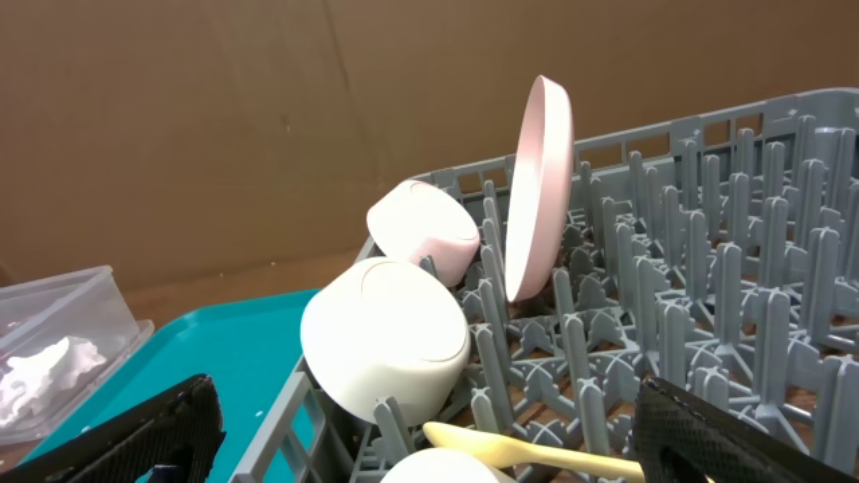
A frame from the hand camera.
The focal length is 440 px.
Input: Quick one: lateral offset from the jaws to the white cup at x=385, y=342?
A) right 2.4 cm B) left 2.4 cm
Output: B
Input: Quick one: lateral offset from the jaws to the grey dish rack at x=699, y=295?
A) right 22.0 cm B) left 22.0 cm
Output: A
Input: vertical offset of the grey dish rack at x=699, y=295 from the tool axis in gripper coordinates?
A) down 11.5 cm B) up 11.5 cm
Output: A
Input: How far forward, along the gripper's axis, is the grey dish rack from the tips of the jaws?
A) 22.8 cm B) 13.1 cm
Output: A
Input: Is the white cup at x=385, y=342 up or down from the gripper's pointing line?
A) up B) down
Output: B
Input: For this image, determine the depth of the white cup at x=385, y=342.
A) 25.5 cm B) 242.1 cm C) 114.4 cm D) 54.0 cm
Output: A
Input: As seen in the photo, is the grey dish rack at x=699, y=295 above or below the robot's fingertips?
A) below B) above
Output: B
